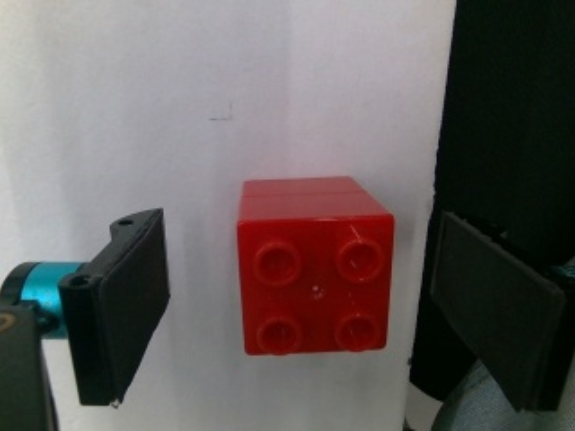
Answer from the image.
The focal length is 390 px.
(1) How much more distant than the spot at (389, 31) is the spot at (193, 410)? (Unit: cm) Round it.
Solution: 3
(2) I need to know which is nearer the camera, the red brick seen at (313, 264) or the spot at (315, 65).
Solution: red brick seen at (313, 264)
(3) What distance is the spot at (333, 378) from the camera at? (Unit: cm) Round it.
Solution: 13
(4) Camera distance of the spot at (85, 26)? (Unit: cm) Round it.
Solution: 10
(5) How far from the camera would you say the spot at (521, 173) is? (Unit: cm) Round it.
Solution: 21
